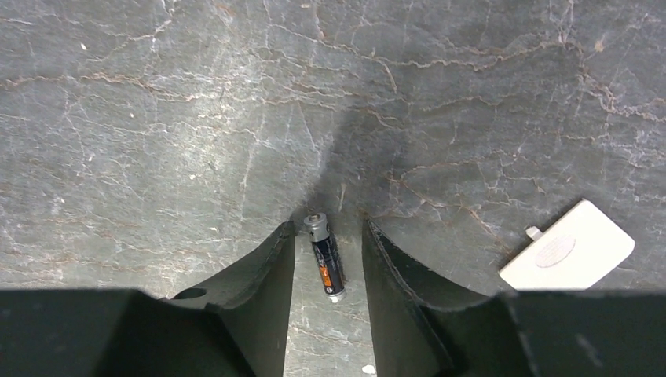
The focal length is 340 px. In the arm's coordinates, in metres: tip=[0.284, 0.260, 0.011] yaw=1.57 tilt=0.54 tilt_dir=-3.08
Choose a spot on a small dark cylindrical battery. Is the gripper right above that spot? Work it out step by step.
Small dark cylindrical battery: at (322, 239)
Where the gripper would land: (328, 227)
Offset right in the picture ≈ -0.003 m
Offset up in the picture ≈ -0.006 m
Picture right, in the arm's axes = (cos(yaw), sin(yaw)) = (cos(1.57), sin(1.57)) = (0.001, 1.000)
Picture up, in the arm's axes = (-sin(yaw), cos(yaw)) = (-1.000, 0.001)
Move = offset right × picture right + offset up × picture up = -0.003 × (0.001, 1.000) + (-0.006) × (-1.000, 0.001) = (0.006, -0.003) m
New position = tip + move = (0.284, 0.260) + (0.006, -0.003) = (0.290, 0.257) m
Distance to move = √(0.006² + (-0.003)²) = 0.007 m
Lined up (within 0.02 m)? 0.007 < 0.02, so yes
